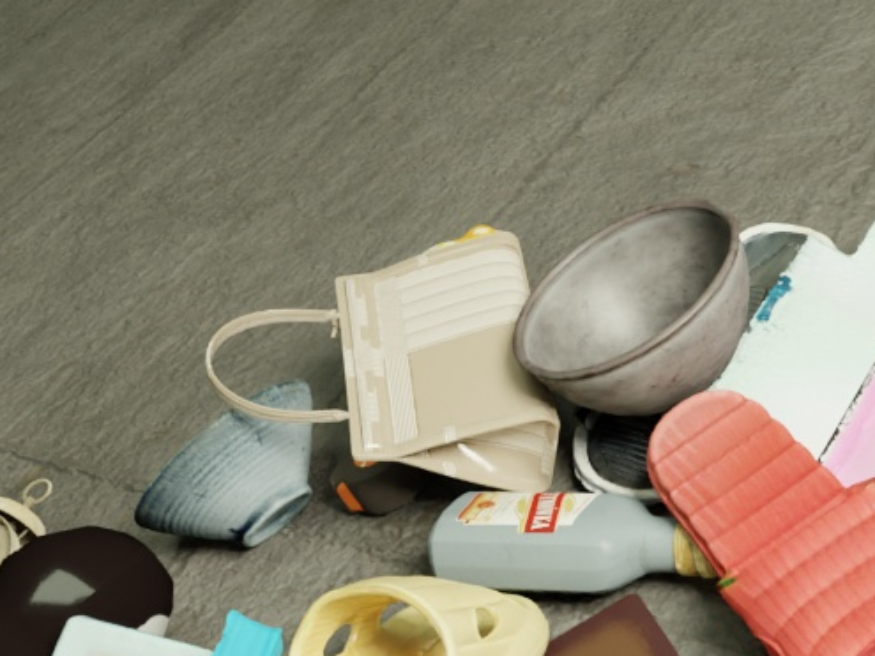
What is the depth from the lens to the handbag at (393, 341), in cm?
97.7
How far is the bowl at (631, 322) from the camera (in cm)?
92.7
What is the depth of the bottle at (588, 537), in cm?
91.4
